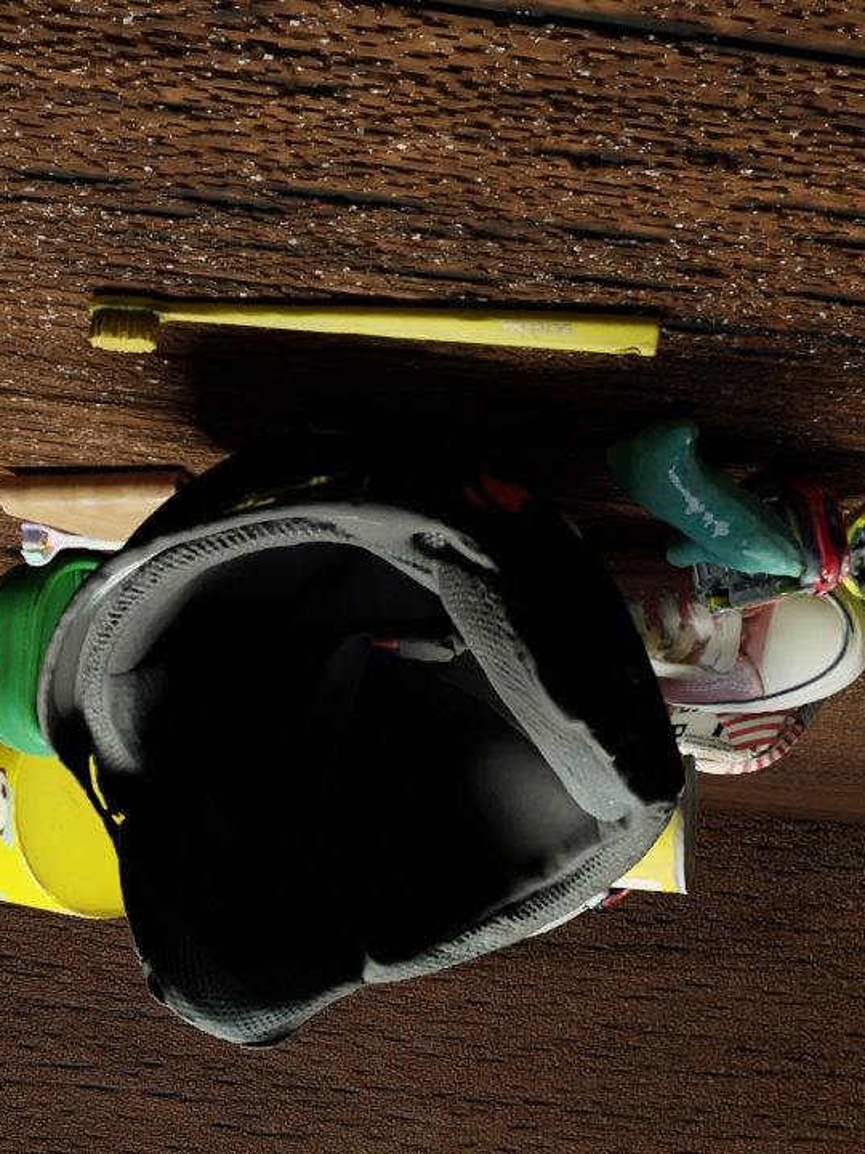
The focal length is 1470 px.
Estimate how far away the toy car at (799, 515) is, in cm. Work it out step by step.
Edges: (693, 565), (849, 564)
Physical size ≈ 7.0 cm
Size in the image = √((849 − 693)² + (565 − 564)²) = 156 px
Distance from the camera = focal length × physical size ÷ size in the image = 1470 × 7.0 ÷ 156 = 66.0 cm
